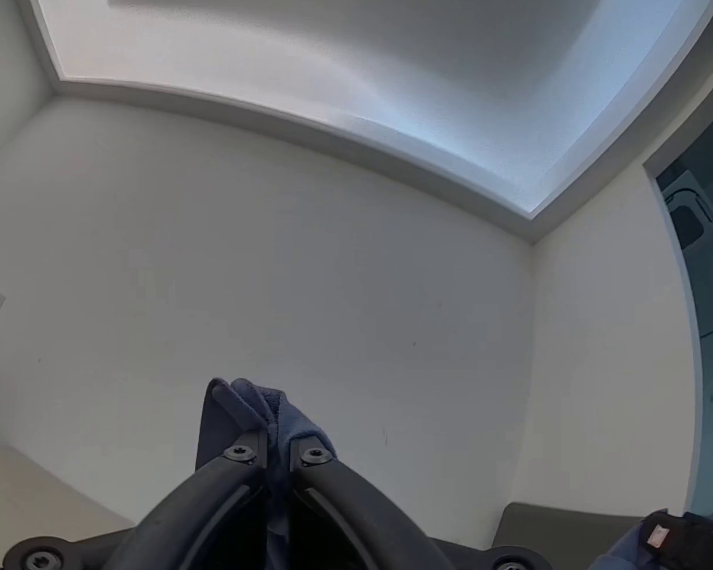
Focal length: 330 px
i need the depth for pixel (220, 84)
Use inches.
62.3 inches.

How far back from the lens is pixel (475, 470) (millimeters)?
1192 millimeters.

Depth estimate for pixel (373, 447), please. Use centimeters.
112.5 centimeters.

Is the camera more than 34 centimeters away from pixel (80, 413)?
Yes.

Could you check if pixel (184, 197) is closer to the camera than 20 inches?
No.

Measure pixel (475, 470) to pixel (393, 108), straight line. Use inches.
69.4 inches.

